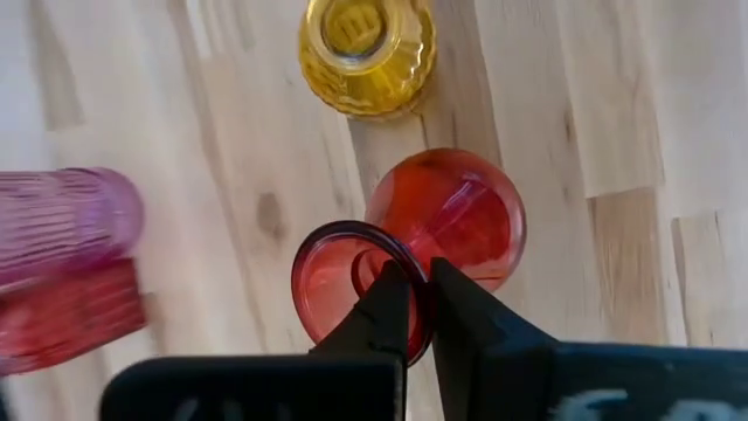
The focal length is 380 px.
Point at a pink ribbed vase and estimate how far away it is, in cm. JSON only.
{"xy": [71, 209], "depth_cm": 21.8}
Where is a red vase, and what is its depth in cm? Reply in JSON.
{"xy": [445, 211], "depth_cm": 13.6}
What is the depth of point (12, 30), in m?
0.264
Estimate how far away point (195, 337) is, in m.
0.273
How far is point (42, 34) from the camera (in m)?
0.262
